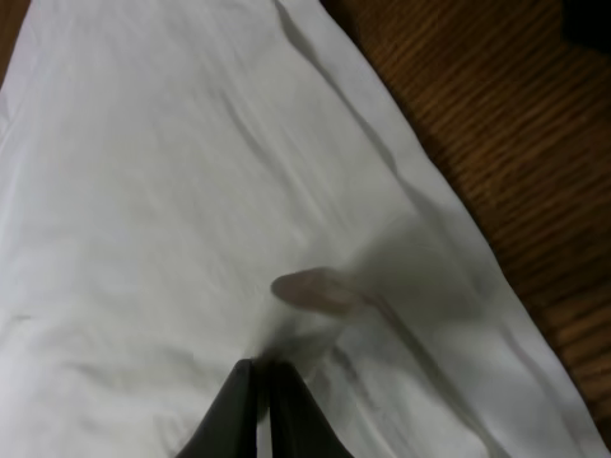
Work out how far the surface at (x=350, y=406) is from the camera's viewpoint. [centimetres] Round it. 12
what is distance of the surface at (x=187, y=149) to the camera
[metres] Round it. 0.15
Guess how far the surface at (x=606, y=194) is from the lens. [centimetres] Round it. 9
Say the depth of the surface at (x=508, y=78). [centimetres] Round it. 9
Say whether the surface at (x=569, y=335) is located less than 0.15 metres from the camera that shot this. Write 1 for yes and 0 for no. 1
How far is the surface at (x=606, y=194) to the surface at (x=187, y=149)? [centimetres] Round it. 12
